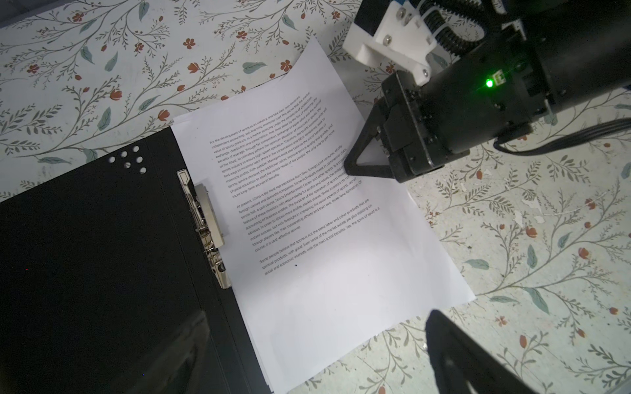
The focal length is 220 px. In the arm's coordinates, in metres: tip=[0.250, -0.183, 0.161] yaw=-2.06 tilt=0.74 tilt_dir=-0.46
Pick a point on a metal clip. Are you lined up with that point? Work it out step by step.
Metal clip: at (200, 206)
Going straight down, the gripper lands at: (316, 288)
Offset right in the picture ≈ -0.130 m
Offset up in the picture ≈ 0.083 m
Picture right, in the arm's axes = (cos(yaw), sin(yaw)) = (cos(-2.06), sin(-2.06)) = (-0.470, -0.883)
Picture up, in the arm's axes = (-sin(yaw), cos(yaw)) = (0.883, -0.470)
Move = offset right · picture right + offset up · picture up = -0.130 · (-0.470, -0.883) + 0.083 · (0.883, -0.470) = (0.134, 0.076) m
Goal = tip + move = (0.250, -0.183) + (0.134, 0.076) = (0.384, -0.107) m
Distance to move = √(0.134² + 0.076²) = 0.154 m
Lined up (within 0.02 m)? 0.154 ≥ 0.02, so no
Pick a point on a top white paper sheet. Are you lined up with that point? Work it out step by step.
Top white paper sheet: at (338, 261)
Going straight down, the gripper lands at: (316, 288)
Offset right in the picture ≈ 0.024 m
Offset up in the picture ≈ 0.025 m
Picture right, in the arm's axes = (cos(yaw), sin(yaw)) = (cos(-2.06), sin(-2.06)) = (-0.470, -0.883)
Picture up, in the arm's axes = (-sin(yaw), cos(yaw)) = (0.883, -0.470)
Move = offset right · picture right + offset up · picture up = 0.024 · (-0.470, -0.883) + 0.025 · (0.883, -0.470) = (0.011, -0.033) m
Goal = tip + move = (0.250, -0.183) + (0.011, -0.033) = (0.261, -0.216) m
Distance to move = √(0.011² + (-0.033)²) = 0.035 m
Lined up (within 0.02 m)? 0.035 ≥ 0.02, so no
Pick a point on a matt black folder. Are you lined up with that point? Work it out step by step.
Matt black folder: at (106, 274)
Going straight down, the gripper lands at: (316, 288)
Offset right in the picture ≈ -0.229 m
Offset up in the picture ≈ 0.014 m
Picture right, in the arm's axes = (cos(yaw), sin(yaw)) = (cos(-2.06), sin(-2.06)) = (-0.470, -0.883)
Picture up, in the arm's axes = (-sin(yaw), cos(yaw)) = (0.883, -0.470)
Move = offset right · picture right + offset up · picture up = -0.229 · (-0.470, -0.883) + 0.014 · (0.883, -0.470) = (0.120, 0.196) m
Goal = tip + move = (0.250, -0.183) + (0.120, 0.196) = (0.370, 0.013) m
Distance to move = √(0.120² + 0.196²) = 0.230 m
Lined up (within 0.02 m)? 0.230 ≥ 0.02, so no
